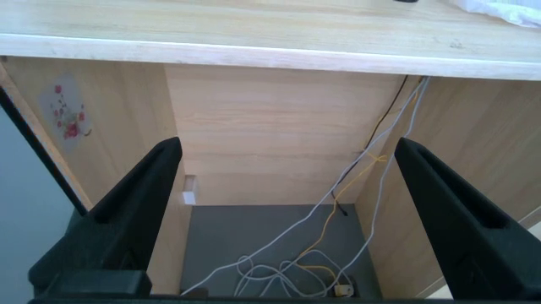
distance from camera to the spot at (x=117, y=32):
22.9 centimeters
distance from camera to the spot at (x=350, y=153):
104.6 centimeters
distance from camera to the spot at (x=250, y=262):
108.3 centimeters
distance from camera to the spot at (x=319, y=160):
106.4 centimeters
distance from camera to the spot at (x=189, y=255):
108.7 centimeters
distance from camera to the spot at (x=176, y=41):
22.3 centimeters
